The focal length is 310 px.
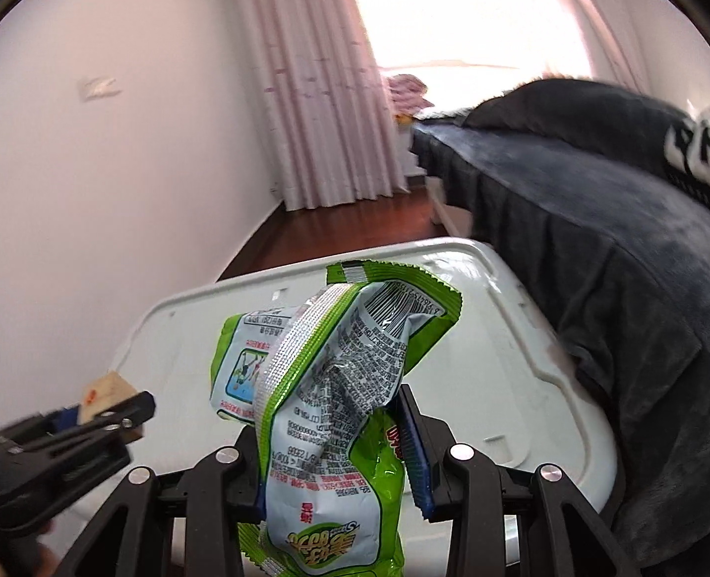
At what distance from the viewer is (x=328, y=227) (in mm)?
1650

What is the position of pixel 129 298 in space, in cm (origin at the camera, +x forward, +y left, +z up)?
(71.6, 65.5, -0.9)

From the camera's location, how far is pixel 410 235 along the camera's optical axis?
4.562ft

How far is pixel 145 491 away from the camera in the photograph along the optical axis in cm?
4.8

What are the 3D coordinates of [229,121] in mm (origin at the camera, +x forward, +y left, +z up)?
(1348, 644, 903)

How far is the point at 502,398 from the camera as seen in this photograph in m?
0.228

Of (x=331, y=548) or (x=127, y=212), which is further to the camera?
(x=127, y=212)

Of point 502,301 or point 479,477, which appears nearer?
point 479,477

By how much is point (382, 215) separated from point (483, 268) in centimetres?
132.8

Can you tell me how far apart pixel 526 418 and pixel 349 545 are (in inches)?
8.00

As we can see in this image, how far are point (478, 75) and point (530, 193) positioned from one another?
210.0 cm

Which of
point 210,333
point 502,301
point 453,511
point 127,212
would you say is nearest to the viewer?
point 453,511

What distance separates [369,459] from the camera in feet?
0.264

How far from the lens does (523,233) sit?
1.148 ft

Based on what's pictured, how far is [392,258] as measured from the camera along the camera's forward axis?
0.463 m

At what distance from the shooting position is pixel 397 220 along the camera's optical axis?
1578mm

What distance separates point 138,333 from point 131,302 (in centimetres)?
41.5

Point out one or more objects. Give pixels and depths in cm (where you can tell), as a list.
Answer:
- bright window [468, 22]
- dark grey blanket [590, 235]: 20.8 cm
- wooden block [104, 392]
